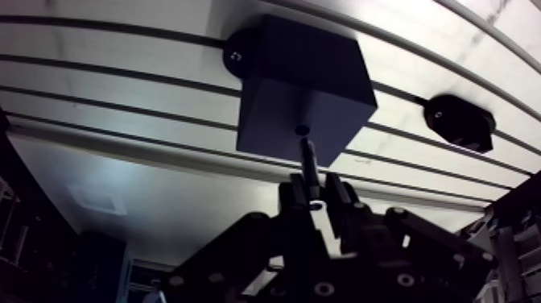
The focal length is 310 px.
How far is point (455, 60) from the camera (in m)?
0.219
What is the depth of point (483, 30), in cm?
19.1
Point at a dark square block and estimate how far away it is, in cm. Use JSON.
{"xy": [306, 80], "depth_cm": 17.5}
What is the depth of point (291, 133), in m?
0.205
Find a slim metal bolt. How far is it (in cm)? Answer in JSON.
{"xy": [308, 157], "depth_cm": 18.6}
